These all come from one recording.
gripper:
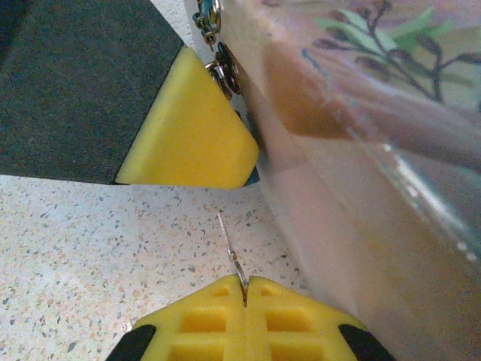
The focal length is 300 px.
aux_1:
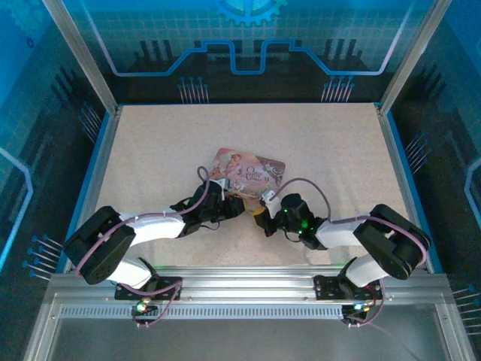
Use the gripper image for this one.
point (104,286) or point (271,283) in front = Point (271,283).
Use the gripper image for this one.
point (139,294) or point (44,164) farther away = Point (139,294).
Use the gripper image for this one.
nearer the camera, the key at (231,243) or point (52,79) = Point (52,79).
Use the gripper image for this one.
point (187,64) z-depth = 68mm.
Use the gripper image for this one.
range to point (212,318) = 72mm.
